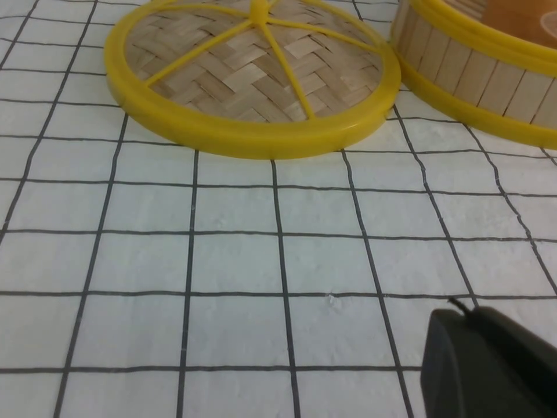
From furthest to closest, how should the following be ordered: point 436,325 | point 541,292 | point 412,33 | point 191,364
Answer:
point 412,33 > point 541,292 > point 191,364 > point 436,325

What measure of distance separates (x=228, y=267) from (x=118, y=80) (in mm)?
167

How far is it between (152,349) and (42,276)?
0.225ft

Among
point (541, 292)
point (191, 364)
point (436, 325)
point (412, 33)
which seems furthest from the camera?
point (412, 33)

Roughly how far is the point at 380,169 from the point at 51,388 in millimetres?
225

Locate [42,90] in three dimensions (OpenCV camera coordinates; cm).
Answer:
(-16.3, -8.1, 35.8)

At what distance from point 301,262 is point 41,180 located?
0.508ft

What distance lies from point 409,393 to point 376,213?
110 millimetres

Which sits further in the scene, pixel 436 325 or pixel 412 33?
pixel 412 33

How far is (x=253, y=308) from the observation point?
250mm

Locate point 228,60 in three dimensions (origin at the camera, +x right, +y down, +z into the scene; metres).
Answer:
(-0.034, -0.101, 0.357)

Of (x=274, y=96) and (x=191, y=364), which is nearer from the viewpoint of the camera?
(x=191, y=364)

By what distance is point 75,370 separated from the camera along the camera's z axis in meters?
0.217

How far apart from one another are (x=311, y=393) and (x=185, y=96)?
20.6 cm

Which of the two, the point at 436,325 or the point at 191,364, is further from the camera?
the point at 191,364

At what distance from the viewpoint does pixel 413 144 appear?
361mm

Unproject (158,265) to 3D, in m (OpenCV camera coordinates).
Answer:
(-0.061, 0.028, 0.262)

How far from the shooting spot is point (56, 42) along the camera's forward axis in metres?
0.405

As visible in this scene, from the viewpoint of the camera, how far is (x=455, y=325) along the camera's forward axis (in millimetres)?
106

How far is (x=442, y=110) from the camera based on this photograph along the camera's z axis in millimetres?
393

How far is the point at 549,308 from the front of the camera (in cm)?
27.2

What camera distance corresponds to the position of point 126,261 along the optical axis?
0.261m

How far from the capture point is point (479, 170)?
1.139ft
